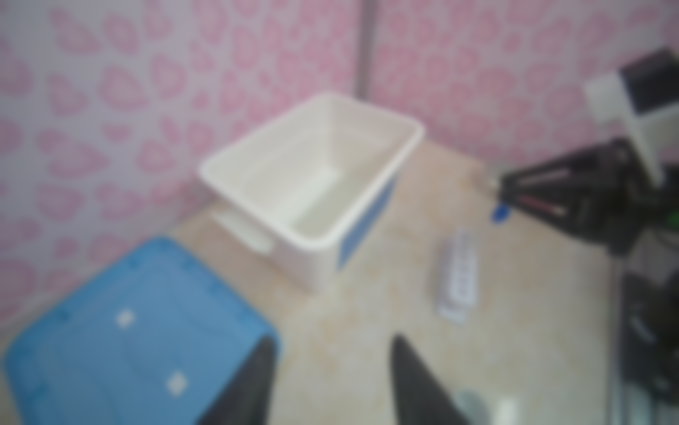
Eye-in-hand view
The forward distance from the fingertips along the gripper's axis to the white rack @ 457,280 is 8.7 inches.
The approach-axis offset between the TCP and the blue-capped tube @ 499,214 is 8.2 inches.
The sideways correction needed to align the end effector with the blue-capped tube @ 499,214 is 8.8 inches to the right.
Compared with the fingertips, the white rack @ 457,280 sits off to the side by 8.0 inches to the right.
